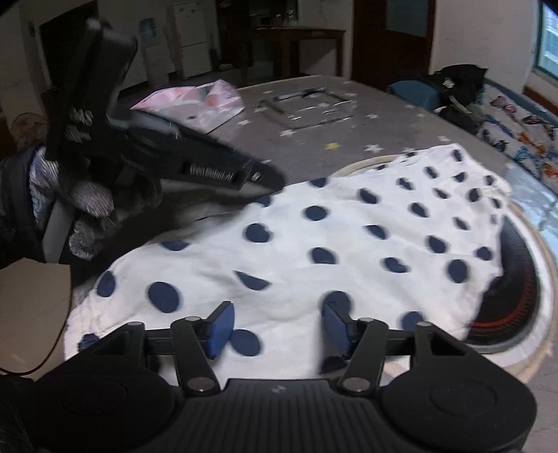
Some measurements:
Input: am i right that the spot at pixel x=280, y=243 is further from camera than the spot at pixel x=439, y=65
Output: nope
Input: Which has more distance from the camera: the spot at pixel x=84, y=260 or the spot at pixel x=260, y=328? Answer in a sentence.
Output: When the spot at pixel x=260, y=328 and the spot at pixel x=84, y=260 are compared by camera distance, the farther is the spot at pixel x=84, y=260.
Input: The spot at pixel x=266, y=222 is how far from the camera? Report lengths in centimeters. Answer in a sentence.
Output: The range from the camera to the spot at pixel x=266, y=222 is 22.4 cm.
Input: If I drew a straight line from the spot at pixel x=260, y=328 to the spot at pixel x=439, y=65, how long would it be? Report lengths in centimeters. Answer in a sentence.
Output: Between the spot at pixel x=260, y=328 and the spot at pixel x=439, y=65, the distance is 230.3 cm.
